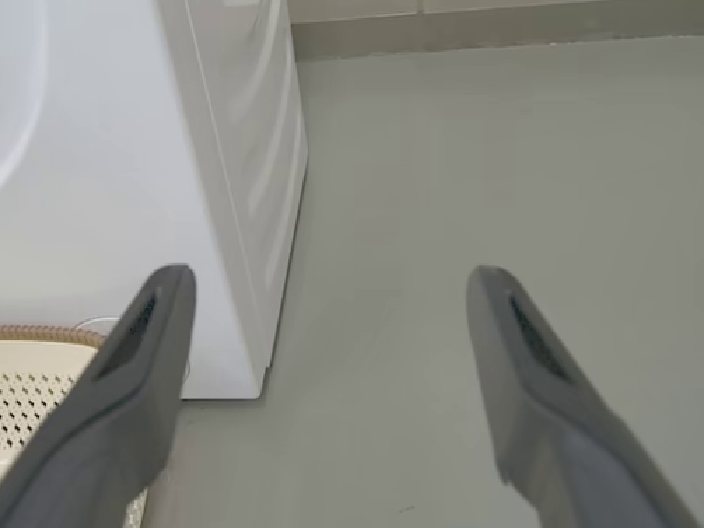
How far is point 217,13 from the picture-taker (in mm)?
514

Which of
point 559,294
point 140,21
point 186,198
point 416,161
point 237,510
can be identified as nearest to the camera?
point 140,21

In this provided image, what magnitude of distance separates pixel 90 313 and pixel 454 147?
0.550 meters

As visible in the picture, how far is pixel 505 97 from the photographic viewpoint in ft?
3.352

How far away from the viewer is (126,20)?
0.396 m

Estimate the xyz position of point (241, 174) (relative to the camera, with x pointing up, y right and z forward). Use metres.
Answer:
(0.077, -0.097, 0.584)

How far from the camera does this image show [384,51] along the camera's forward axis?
116.6 cm

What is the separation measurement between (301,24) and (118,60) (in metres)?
0.771

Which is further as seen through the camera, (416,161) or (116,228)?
(416,161)

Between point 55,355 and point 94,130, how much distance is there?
217 millimetres

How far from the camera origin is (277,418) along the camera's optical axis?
647 mm

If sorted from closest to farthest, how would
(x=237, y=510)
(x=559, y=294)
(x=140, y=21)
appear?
(x=140, y=21)
(x=237, y=510)
(x=559, y=294)

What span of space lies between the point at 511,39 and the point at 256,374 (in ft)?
2.600

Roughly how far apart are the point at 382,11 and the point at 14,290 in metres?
0.807

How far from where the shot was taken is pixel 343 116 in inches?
40.43

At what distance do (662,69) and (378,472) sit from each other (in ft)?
2.563

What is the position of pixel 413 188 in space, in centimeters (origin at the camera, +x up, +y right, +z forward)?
(9.7, 7.7, 87.9)

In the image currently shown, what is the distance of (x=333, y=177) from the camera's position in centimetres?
91.4

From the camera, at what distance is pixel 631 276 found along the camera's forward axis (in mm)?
731

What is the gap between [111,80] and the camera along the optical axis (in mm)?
424

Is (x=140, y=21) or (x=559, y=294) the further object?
(x=559, y=294)

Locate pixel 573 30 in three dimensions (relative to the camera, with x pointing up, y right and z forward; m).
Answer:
(0.392, 0.370, 1.132)

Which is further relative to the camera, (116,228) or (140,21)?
(116,228)
